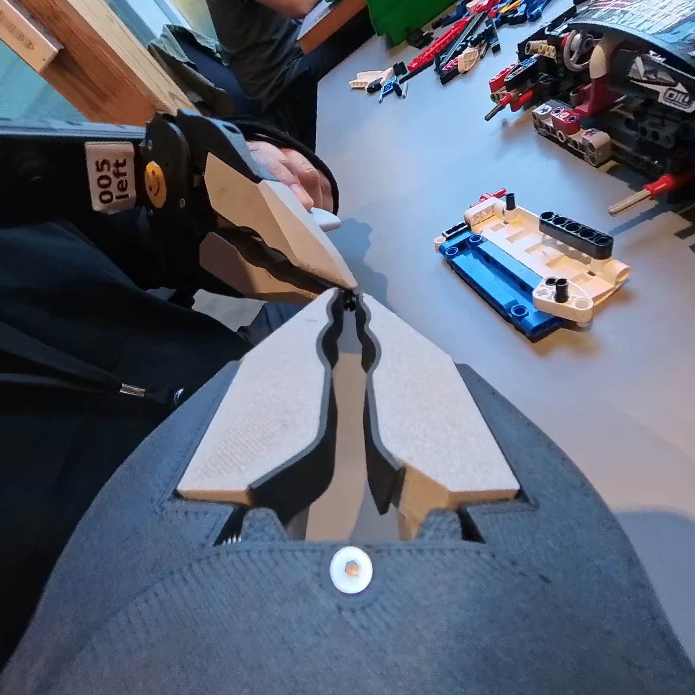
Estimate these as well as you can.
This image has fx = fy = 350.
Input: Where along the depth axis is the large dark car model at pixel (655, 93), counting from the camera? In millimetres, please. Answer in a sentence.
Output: Measured from the camera, the large dark car model at pixel (655, 93) is 130 mm away.
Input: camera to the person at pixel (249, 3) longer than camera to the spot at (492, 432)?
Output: yep
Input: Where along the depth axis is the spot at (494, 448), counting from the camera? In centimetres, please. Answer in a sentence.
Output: The depth of the spot at (494, 448) is 7.3 cm.
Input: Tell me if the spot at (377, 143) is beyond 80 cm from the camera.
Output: nope
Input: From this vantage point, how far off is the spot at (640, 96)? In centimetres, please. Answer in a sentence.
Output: The spot at (640, 96) is at a depth of 13.4 cm.
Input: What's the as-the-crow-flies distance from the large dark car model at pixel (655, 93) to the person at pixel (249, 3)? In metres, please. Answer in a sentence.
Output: The Euclidean distance from the large dark car model at pixel (655, 93) to the person at pixel (249, 3) measures 1.491 m.
